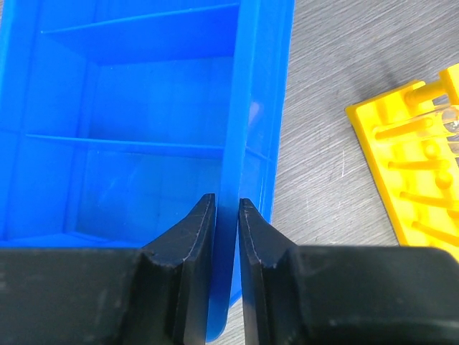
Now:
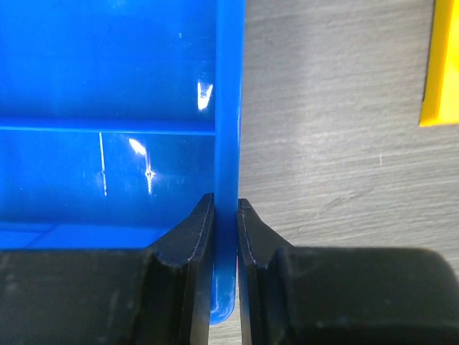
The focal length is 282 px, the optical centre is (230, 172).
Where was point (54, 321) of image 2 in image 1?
on the gripper
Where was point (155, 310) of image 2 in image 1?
on the gripper
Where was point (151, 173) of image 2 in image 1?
out of view
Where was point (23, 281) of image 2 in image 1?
on the gripper
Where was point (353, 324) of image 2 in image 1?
on the gripper
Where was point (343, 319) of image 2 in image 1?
on the gripper
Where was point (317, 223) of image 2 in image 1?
out of view
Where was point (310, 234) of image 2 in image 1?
out of view
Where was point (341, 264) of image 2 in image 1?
on the gripper
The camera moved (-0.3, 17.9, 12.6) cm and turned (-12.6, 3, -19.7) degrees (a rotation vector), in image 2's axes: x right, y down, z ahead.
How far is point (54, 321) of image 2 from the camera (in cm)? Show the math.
Same point in image 1: it moves with the camera, so can't triangulate
Estimated depth ≈ 2.9 cm
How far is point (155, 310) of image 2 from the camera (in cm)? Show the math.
Same point in image 1: it moves with the camera, so can't triangulate
Estimated depth ≈ 4.5 cm
